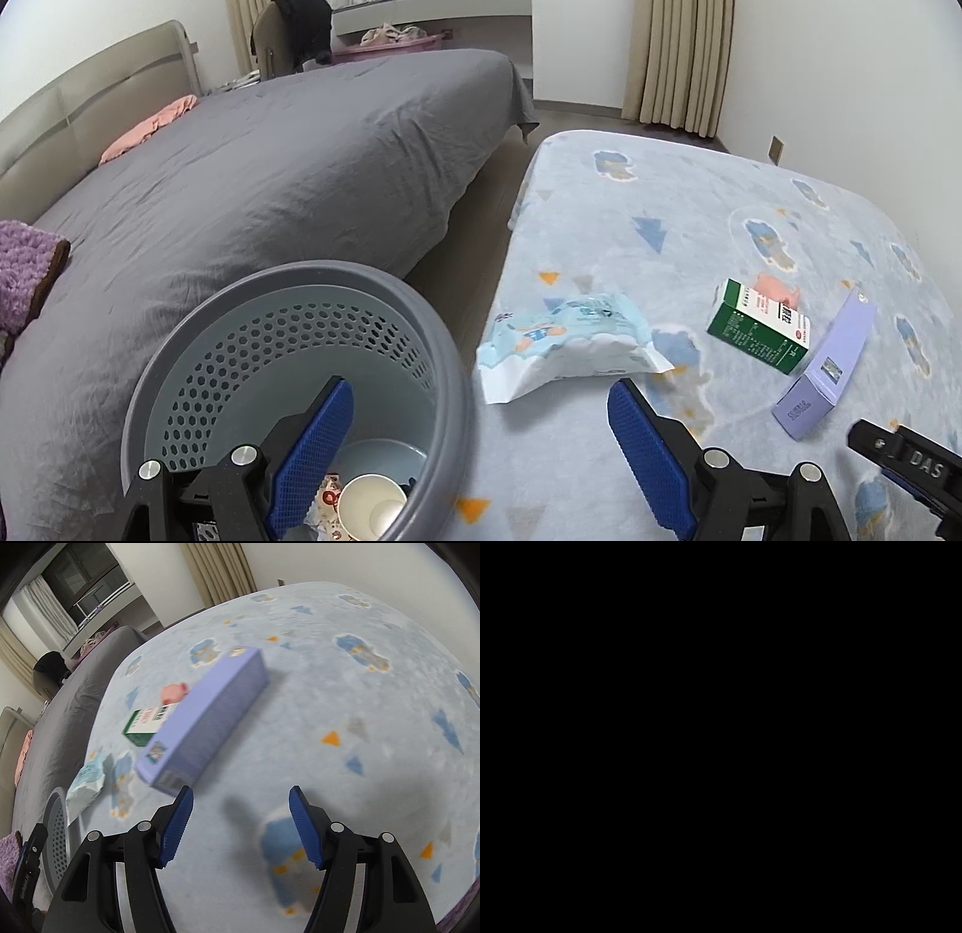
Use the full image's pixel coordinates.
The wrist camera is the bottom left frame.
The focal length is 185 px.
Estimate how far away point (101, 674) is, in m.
0.588
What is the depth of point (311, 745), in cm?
14.3
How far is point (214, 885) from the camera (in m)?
0.113
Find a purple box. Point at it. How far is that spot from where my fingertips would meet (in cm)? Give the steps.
Where the fingertips would meet: at (242, 798), depth ≈ 12.9 cm
Purple box: at (201, 720), depth ≈ 13.9 cm
Ahead = object depth - fingertip depth = 13.9 - 12.9 = 1.0 cm
Right of the fingertips ≈ -3.1 cm
Down from the fingertips ≈ -5.7 cm
Distance = sqrt(ahead^2 + right^2 + down^2) = sqrt(1.0^2 + (-3.1)^2 + (-5.7)^2) = 6.6 cm
